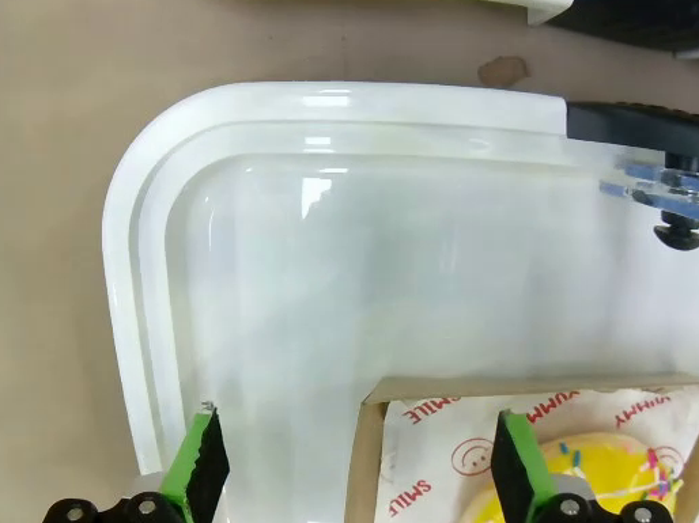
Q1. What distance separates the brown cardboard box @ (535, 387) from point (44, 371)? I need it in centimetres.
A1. That's roughly 19.2 cm.

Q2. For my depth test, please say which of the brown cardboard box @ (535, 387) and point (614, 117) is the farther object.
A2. The brown cardboard box @ (535, 387) lies farther out.

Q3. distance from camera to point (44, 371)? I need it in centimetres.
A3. I'd say 17.3 cm.

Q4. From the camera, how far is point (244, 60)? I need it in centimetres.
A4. Maybe 14.4 cm.

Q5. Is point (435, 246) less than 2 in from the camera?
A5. No

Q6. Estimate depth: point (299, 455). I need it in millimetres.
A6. Depth: 172 mm.

